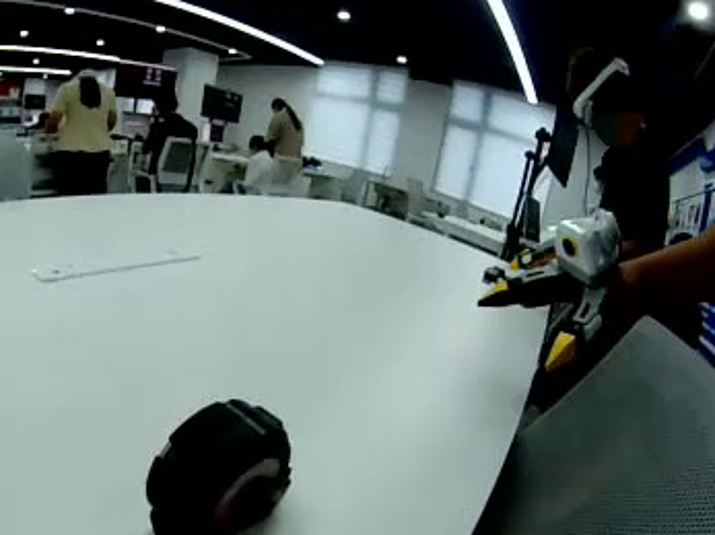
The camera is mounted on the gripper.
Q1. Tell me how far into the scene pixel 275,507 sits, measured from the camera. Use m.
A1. approximately 0.25 m

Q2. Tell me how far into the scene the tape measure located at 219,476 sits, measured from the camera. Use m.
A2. approximately 0.19 m

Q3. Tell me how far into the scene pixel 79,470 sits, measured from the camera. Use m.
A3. approximately 0.23 m

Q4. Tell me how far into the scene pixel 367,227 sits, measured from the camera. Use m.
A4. approximately 1.64 m

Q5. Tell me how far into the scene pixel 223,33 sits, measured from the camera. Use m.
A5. approximately 5.89 m

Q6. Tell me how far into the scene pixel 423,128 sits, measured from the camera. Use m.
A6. approximately 6.14 m

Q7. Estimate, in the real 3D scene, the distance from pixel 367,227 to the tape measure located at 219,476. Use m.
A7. approximately 1.47 m

